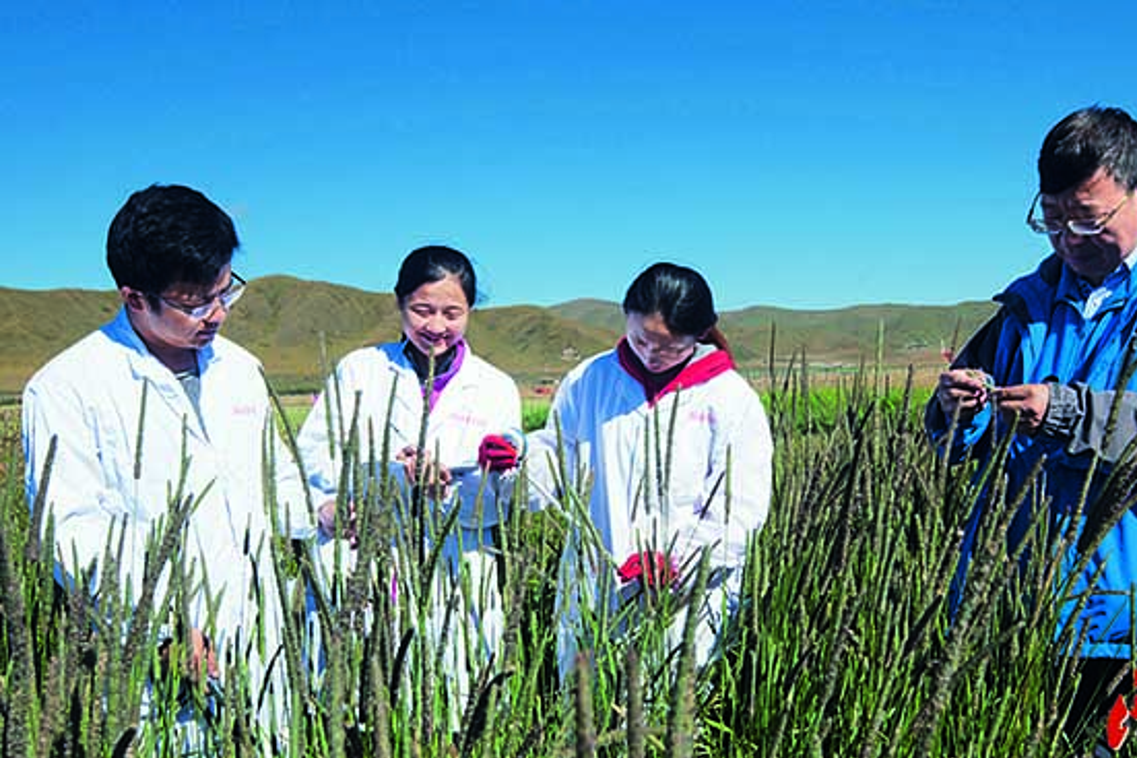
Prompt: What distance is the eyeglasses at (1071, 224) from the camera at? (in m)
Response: Roughly 2.30 metres

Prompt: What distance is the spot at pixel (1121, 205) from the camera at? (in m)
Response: Roughly 2.29 metres

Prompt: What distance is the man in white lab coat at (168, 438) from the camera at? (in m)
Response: Roughly 2.41 metres

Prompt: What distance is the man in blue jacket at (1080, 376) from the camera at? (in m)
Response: Roughly 2.35 metres

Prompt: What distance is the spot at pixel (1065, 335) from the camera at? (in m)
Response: Roughly 2.38 metres

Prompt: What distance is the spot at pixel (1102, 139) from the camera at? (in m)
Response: Roughly 2.27 metres

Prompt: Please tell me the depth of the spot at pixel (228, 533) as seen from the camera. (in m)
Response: Roughly 2.43 metres

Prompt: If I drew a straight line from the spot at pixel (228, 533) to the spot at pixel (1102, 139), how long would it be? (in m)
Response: Roughly 1.68 metres

